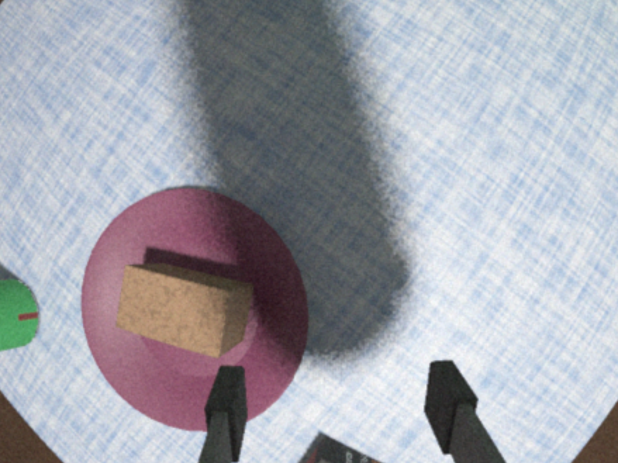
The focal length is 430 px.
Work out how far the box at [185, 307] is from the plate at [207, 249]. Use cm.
Roughly 7.4 cm.
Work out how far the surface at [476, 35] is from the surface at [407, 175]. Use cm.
Roughly 13.6 cm.
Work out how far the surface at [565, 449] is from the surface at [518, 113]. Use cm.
Roughly 28.2 cm.
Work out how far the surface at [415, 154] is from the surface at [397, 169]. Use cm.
Roughly 1.9 cm.
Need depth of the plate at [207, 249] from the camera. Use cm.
32.3 cm, roughly.
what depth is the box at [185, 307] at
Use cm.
I'd estimate 25.7 cm.
